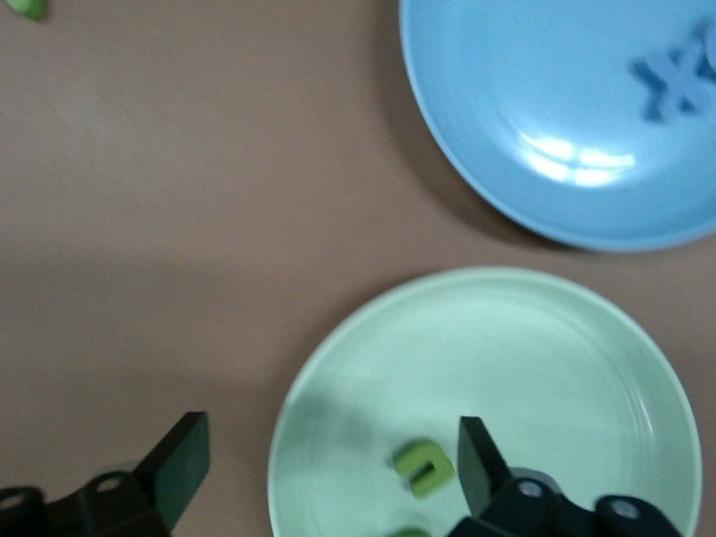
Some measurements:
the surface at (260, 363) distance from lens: 0.214 m
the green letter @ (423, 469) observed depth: 0.212 m
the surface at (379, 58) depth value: 0.204 m
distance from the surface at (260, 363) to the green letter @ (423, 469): 0.096 m
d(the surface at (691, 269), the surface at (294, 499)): 0.224 m
